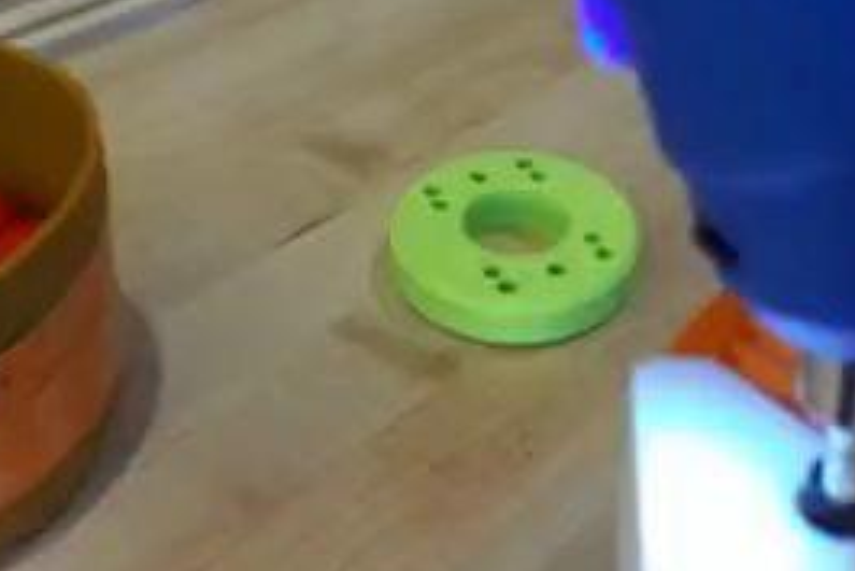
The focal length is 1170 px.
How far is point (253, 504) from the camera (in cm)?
33.7
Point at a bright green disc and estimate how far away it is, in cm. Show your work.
Position in the image: (514, 233)
Endpoints: (392, 248), (637, 248)
Span in the image = 637 − 392 = 245 px
True span ≈ 8.5 cm
Depth = focal length × true span ÷ span in the image = 1170 × 8.5 ÷ 245 = 40.6 cm
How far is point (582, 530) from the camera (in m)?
0.339
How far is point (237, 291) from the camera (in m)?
0.406
